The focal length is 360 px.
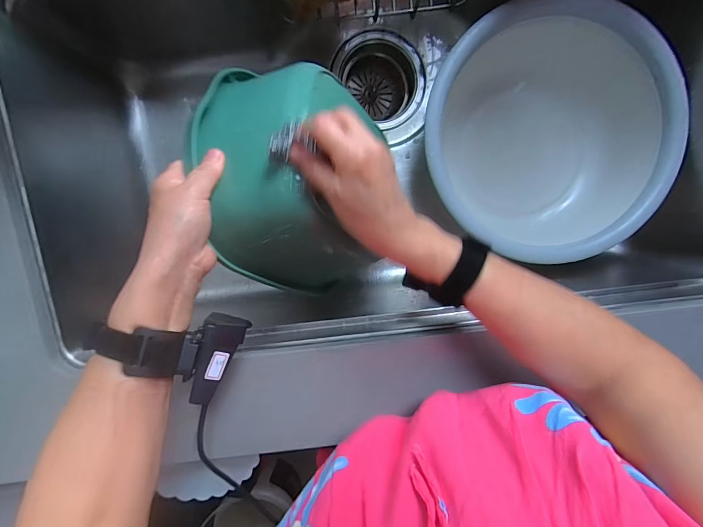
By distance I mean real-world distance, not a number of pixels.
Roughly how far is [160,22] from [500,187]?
0.549 metres

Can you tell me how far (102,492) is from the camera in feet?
0.845

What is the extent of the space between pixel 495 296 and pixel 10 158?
46.9 centimetres

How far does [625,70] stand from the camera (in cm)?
46.7

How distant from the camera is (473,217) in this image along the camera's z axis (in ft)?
1.857

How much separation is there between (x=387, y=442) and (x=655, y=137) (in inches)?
20.11

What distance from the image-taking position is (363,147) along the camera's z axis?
0.272m

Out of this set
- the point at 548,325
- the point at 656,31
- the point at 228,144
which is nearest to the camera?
the point at 548,325

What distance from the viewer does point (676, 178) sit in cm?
44.1

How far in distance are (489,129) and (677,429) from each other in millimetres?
463

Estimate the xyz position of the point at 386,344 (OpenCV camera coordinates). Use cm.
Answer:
(4.0, 8.8, 39.0)

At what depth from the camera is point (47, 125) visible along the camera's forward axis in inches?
16.64

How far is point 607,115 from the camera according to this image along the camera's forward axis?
19.36 inches

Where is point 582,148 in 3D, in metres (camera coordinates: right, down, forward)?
(0.342, -0.169, 0.517)

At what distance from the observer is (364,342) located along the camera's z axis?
39.6 centimetres

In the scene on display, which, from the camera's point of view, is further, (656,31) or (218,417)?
(656,31)

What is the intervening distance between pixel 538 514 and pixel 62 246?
0.502 m

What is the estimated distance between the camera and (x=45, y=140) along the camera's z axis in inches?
16.41

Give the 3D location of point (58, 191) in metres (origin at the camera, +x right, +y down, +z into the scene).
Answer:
(-0.321, -0.079, 0.428)

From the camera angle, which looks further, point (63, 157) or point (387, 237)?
point (63, 157)

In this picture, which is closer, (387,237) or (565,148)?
(387,237)

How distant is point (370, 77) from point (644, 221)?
46.3 cm

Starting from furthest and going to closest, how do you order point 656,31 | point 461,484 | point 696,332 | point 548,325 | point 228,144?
point 696,332 → point 656,31 → point 228,144 → point 548,325 → point 461,484
